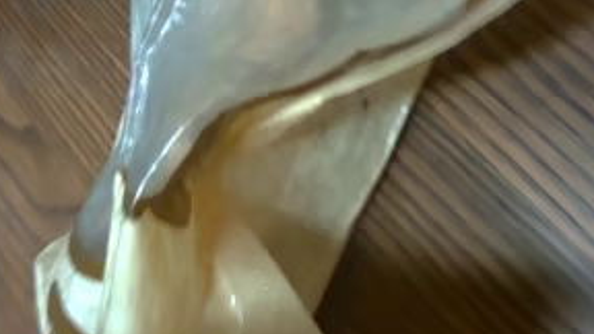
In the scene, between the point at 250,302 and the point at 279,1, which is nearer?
the point at 279,1

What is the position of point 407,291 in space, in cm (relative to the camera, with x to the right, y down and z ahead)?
(2.4, 2.8, 14.8)

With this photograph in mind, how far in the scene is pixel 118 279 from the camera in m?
0.108

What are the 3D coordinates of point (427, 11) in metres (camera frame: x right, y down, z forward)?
(0.018, -0.021, 0.094)

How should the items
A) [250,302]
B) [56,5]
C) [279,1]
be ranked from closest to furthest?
[279,1] → [250,302] → [56,5]

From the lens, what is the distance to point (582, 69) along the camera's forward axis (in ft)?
0.415

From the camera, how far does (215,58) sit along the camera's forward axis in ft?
0.321

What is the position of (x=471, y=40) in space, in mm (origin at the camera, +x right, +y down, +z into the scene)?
(35, -25, 138)

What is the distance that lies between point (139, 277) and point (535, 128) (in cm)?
7.9

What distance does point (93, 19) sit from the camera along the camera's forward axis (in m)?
0.202

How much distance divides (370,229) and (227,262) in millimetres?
43

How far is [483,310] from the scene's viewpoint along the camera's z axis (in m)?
0.139

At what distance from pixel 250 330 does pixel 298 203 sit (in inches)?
1.29

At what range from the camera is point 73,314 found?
0.135 meters

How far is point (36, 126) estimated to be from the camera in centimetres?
22.1

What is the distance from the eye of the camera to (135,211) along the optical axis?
0.344ft

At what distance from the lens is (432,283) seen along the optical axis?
0.475 feet

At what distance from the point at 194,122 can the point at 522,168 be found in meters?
0.069

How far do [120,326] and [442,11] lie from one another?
0.231ft

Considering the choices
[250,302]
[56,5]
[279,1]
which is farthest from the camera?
[56,5]

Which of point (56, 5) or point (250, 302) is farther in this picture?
point (56, 5)

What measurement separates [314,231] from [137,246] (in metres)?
0.051
